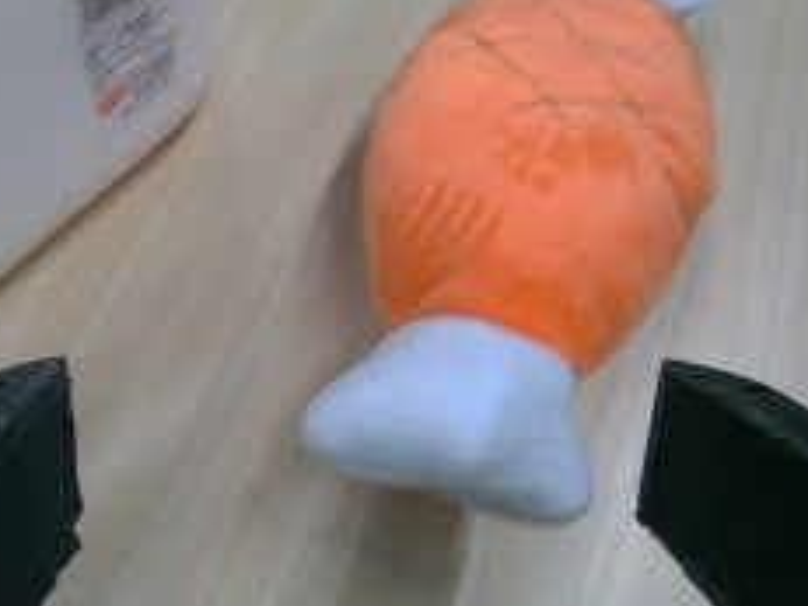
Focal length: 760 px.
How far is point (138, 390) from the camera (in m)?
0.182
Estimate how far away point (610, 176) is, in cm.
14.8
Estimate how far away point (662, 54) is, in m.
0.171
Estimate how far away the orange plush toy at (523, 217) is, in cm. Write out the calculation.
Physical size ~ 6.8 cm
Opposite edges: (365, 178), (681, 256)
Size in pixels = sqrt((681 - 365)**2 + (256 - 178)**2) = 325 px
Distance from the camera = focal length * physical size / size in pixels = 760 * 6.8 / 325 = 15.9 cm
